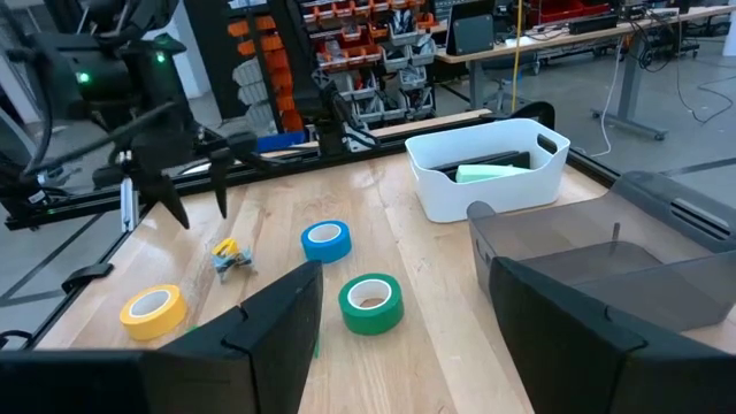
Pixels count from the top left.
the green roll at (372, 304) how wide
5.7 cm
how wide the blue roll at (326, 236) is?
5.8 cm
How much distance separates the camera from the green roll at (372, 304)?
35.5 cm
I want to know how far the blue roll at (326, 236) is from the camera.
47.6 cm
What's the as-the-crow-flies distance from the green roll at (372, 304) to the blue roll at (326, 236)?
14.6 cm
